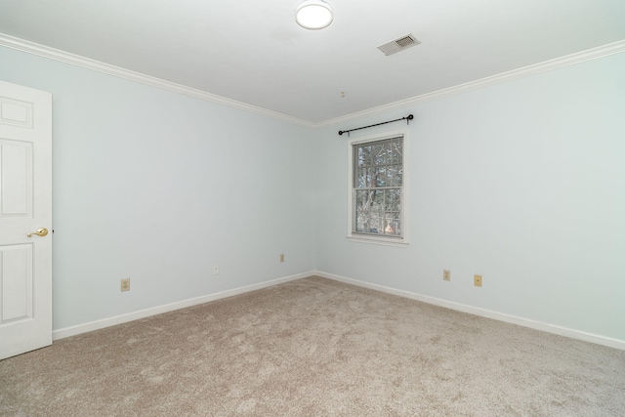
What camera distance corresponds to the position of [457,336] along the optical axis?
2.66 meters

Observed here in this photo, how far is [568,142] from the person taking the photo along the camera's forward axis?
2686 millimetres

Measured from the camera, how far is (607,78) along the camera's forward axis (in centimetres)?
251

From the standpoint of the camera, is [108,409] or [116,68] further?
[116,68]

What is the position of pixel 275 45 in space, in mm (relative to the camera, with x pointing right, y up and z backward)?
(-302, 1345, -2467)

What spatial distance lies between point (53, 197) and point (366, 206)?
3.48 m

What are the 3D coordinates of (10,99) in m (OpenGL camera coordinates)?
(-2.29, 0.83, -2.27)

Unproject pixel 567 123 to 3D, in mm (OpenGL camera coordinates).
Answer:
(2298, 765, -2691)

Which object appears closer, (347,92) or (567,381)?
(567,381)

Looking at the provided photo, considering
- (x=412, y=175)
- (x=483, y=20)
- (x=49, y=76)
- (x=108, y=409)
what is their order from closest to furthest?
(x=108, y=409)
(x=483, y=20)
(x=49, y=76)
(x=412, y=175)

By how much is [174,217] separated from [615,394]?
3879 millimetres

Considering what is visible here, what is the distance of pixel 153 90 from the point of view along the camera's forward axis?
3.16 meters

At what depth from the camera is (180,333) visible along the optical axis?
2697mm

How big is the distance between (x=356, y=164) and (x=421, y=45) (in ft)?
6.82

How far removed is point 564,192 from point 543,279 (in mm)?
830

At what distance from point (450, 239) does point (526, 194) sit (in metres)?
0.87

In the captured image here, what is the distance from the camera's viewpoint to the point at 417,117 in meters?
3.68

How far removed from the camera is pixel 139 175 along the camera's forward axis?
121 inches

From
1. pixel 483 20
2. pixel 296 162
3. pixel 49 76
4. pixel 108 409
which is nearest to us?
pixel 108 409

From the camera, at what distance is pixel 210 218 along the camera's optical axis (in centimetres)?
364

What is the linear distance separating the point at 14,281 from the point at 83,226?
2.06ft

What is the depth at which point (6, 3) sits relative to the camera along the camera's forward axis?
1.99 m

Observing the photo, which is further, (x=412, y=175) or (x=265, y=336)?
(x=412, y=175)
